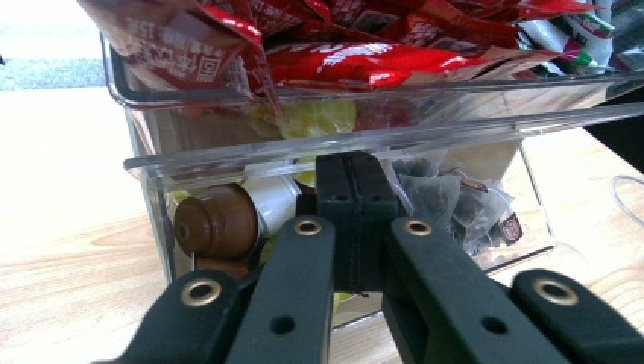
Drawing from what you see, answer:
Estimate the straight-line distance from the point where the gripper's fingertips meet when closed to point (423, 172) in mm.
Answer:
161

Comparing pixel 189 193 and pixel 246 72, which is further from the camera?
pixel 189 193

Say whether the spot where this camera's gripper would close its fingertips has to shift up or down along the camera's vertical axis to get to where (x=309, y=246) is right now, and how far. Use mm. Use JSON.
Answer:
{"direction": "down", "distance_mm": 19}

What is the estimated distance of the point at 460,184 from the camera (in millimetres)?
229

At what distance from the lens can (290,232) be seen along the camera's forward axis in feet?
0.25

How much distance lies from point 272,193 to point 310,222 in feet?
0.40

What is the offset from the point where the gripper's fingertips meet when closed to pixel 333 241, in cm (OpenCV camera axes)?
(-0.2, 1.8, -3.5)

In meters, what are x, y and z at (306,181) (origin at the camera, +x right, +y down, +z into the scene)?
(-0.010, -0.001, 0.198)

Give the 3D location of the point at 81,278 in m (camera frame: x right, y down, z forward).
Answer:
(-0.170, 0.068, 0.231)

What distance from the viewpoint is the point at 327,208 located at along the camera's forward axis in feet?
0.28

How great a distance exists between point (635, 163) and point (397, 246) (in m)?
0.65

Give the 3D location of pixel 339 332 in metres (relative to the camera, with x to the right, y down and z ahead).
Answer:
(0.013, 0.112, 0.244)

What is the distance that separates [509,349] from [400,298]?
3.2 centimetres

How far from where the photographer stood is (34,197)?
0.855 feet

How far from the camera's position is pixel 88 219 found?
25.9 cm

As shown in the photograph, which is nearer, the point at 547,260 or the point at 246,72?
the point at 246,72

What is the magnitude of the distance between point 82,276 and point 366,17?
0.26 m

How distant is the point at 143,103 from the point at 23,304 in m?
0.23

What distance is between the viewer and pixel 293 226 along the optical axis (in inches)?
3.10

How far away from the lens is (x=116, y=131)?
0.32 m

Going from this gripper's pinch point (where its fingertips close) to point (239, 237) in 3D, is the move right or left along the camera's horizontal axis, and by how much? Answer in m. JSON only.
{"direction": "left", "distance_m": 0.052}

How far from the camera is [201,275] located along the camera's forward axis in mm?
63

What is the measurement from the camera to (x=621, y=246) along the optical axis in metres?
0.37

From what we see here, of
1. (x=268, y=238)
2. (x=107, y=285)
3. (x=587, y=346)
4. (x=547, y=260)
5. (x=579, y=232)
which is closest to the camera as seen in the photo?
(x=587, y=346)

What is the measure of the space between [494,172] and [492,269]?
0.348ft

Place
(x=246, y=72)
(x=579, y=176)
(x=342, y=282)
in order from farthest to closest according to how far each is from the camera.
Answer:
(x=579, y=176)
(x=342, y=282)
(x=246, y=72)

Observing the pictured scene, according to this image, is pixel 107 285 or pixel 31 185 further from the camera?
pixel 31 185
